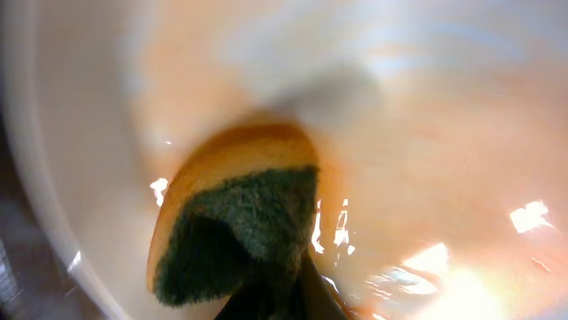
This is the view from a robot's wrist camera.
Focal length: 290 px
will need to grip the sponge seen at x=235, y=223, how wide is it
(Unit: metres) 0.049 m
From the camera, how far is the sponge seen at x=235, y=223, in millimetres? 83 mm
